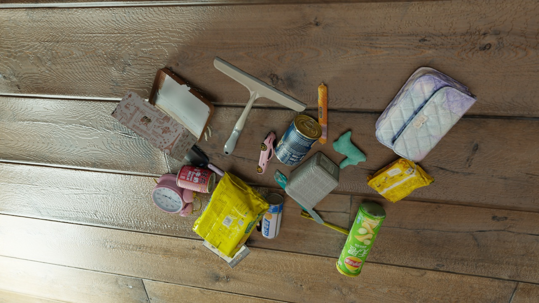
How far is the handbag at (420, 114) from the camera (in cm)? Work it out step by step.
Opposite edges: (452, 78), (395, 153)
Actual size ≈ 20.4 cm
Size in the image = √((452 - 395)² + (153 - 78)²) = 94 px
Focal length ≈ 390 px
Distance = focal length · actual size / size in the image = 390 · 20.4 / 94 = 84.6 cm
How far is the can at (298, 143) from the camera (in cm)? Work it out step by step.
Opposite edges: (313, 118), (282, 163)
Actual size ≈ 13.2 cm
Size in the image = √((313 - 282)² + (163 - 118)²) = 55 px
Distance = focal length · actual size / size in the image = 390 · 13.2 / 55 = 93.6 cm
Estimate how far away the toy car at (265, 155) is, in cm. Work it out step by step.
Opposite edges: (270, 131), (263, 173)
Actual size ≈ 11.0 cm
Size in the image = √((270 - 263)² + (173 - 131)²) = 43 px
Distance = focal length · actual size / size in the image = 390 · 11.0 / 43 = 99.8 cm
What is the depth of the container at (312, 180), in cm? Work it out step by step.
Opposite edges: (292, 198), (332, 161)
Actual size ≈ 14.0 cm
Size in the image = √((332 - 292)² + (198 - 161)²) = 54 px
Distance = focal length · actual size / size in the image = 390 · 14.0 / 54 = 101.1 cm
